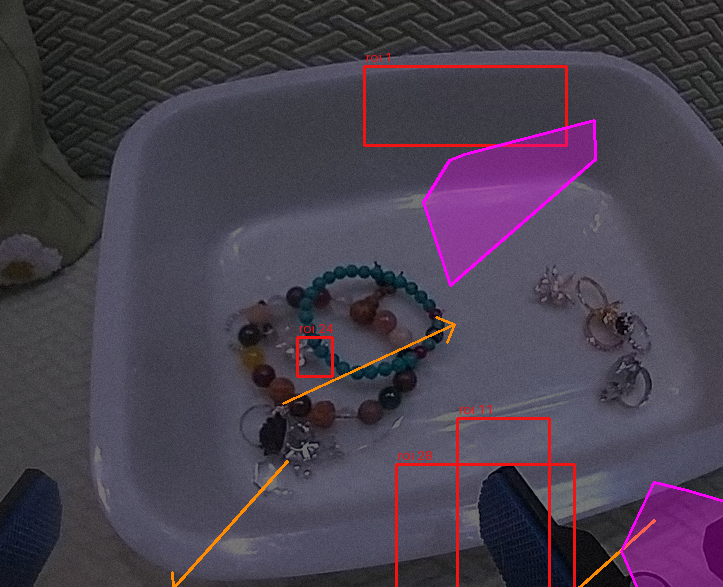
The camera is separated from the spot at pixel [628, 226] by 11 in.
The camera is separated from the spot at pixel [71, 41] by 10 in.
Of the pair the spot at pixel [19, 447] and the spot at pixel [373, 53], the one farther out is the spot at pixel [373, 53].
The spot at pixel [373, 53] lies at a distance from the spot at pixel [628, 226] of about 6 in.
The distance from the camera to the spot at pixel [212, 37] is 10 in.
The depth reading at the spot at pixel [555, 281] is 10 in.
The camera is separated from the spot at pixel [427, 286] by 11 in.
